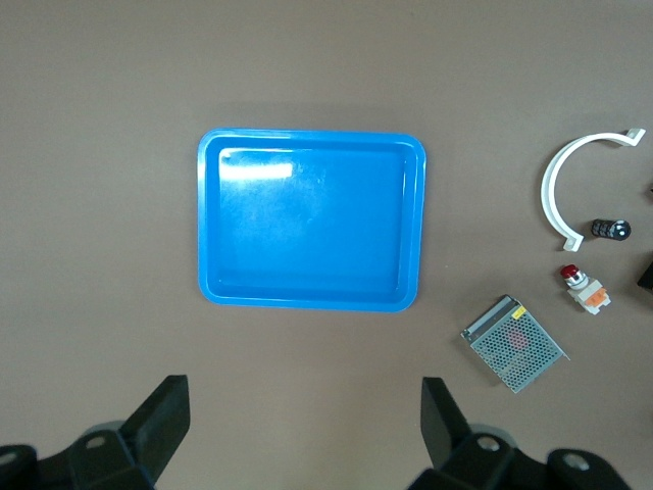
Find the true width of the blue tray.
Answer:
approximately 33.2 cm
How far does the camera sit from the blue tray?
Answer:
approximately 61.4 cm
